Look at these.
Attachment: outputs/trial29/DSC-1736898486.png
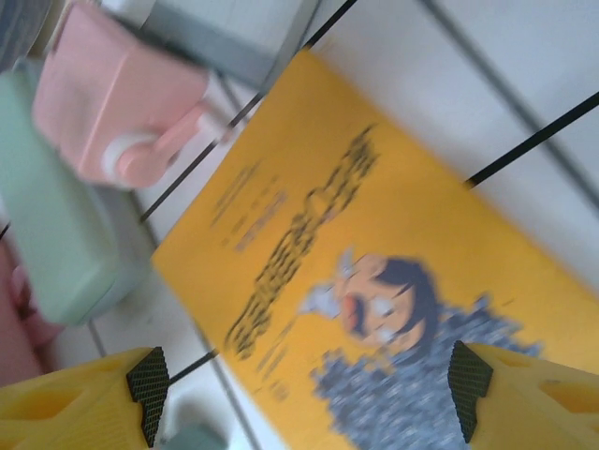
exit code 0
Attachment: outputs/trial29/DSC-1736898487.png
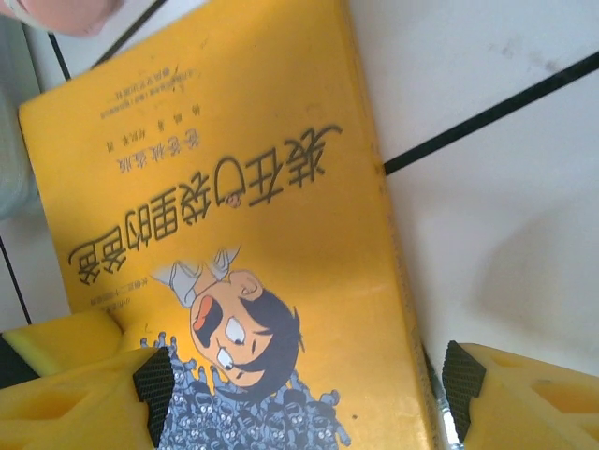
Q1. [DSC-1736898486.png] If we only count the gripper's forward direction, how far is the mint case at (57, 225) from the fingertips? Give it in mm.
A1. 125 mm.

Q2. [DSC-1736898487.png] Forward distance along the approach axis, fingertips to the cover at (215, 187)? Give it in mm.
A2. 51 mm.

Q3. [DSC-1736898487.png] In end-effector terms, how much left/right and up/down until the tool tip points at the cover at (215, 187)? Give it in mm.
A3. 31 mm left / 29 mm up.

